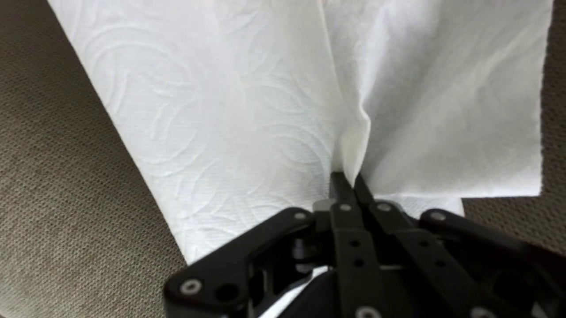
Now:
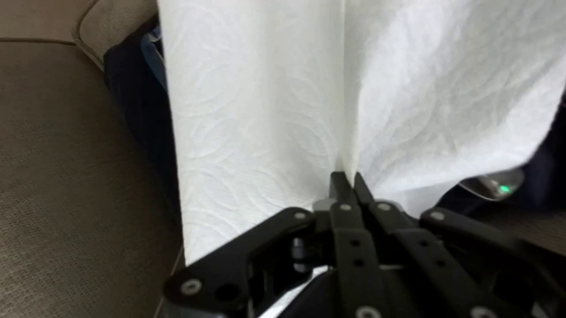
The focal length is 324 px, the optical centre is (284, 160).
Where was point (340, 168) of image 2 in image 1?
moved
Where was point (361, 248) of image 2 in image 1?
on the gripper
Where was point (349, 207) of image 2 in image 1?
on the gripper
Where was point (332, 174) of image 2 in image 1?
moved
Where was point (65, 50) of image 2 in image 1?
out of view
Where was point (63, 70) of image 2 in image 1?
out of view
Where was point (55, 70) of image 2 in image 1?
out of view
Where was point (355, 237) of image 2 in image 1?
on the gripper
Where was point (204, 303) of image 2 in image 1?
on the gripper
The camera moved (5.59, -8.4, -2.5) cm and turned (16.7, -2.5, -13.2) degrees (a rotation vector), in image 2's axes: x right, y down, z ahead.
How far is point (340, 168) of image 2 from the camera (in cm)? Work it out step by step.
Same point in image 1: it moved, so can't triangulate
Depth by eye ~ 17.3 cm
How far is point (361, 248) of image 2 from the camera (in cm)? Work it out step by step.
Same point in image 1: it moves with the camera, so can't triangulate
Depth by eye ~ 9.5 cm
